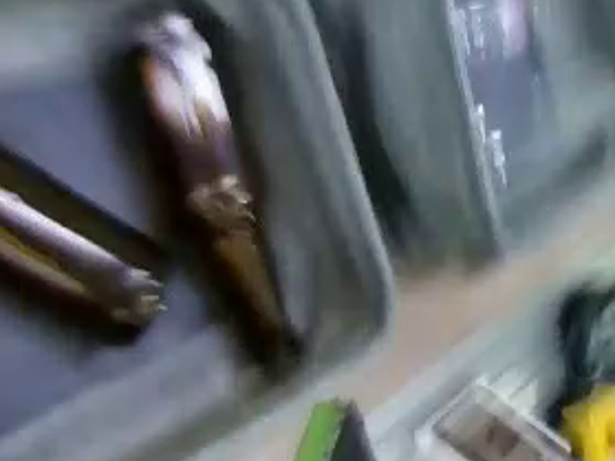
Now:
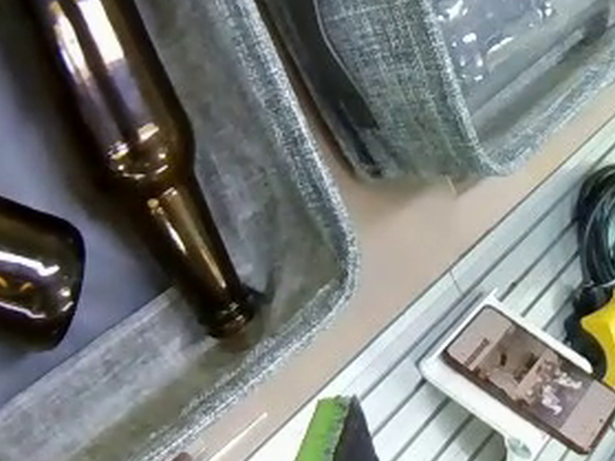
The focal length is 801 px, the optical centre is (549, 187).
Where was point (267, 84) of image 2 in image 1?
[332, 156]
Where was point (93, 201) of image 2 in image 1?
[169, 235]
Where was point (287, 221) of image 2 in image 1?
[329, 273]
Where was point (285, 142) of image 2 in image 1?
[340, 203]
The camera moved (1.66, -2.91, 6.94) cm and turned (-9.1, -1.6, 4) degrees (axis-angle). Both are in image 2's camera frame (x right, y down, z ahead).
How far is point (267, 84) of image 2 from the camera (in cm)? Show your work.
Match in image 1: (332, 156)
Lens distortion: too large to triangulate
Depth by eye ≈ 33.0 cm
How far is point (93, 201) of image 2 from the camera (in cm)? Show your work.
Match in image 1: (169, 235)
Lens distortion: too large to triangulate
Depth by eye ≈ 31.9 cm
